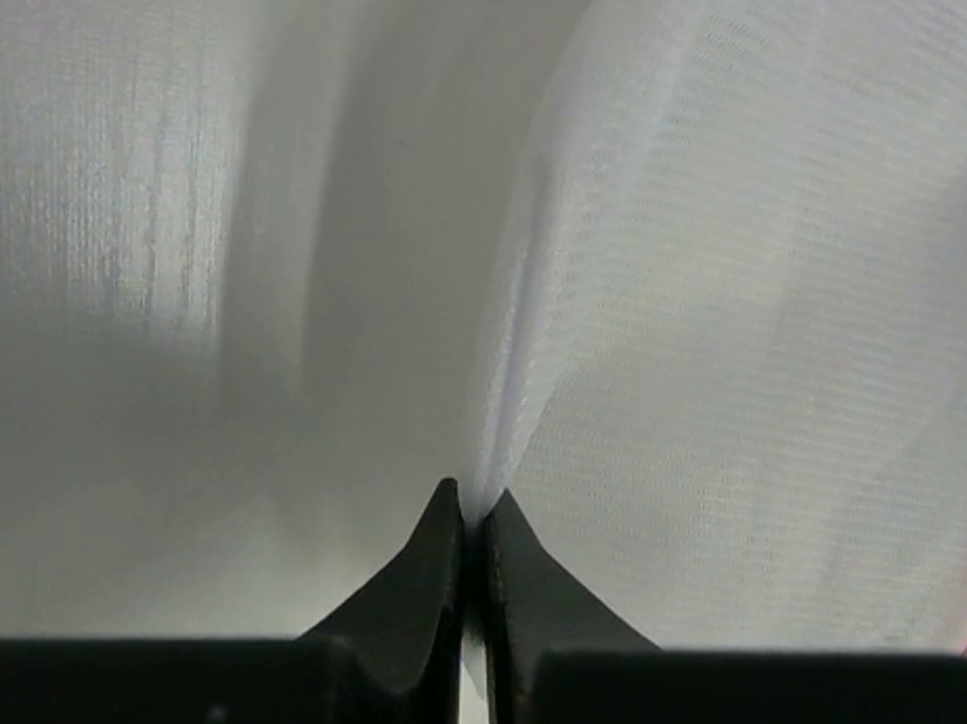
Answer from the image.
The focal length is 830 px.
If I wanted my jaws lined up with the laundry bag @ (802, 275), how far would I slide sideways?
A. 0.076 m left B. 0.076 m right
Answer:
B. 0.076 m right
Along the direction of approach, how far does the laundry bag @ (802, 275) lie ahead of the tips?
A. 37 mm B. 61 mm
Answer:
B. 61 mm
